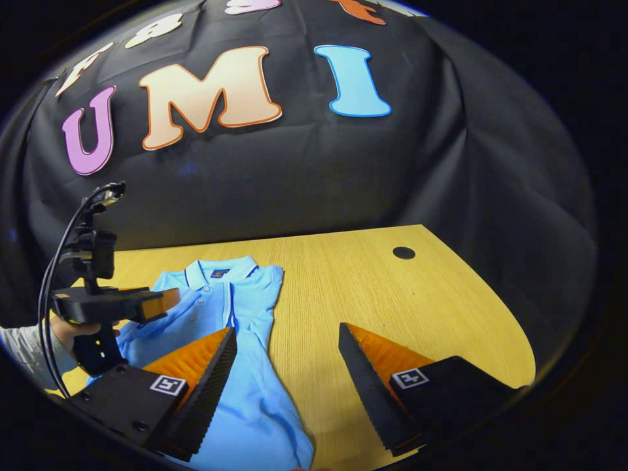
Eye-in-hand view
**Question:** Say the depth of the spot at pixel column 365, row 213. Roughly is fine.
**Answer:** 59cm

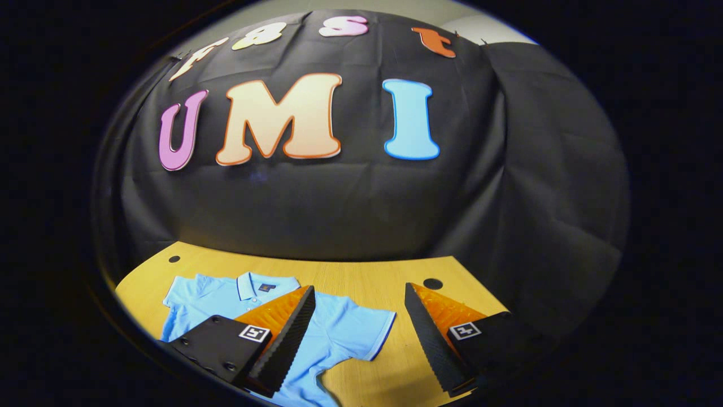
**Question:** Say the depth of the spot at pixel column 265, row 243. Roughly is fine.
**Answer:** 48cm

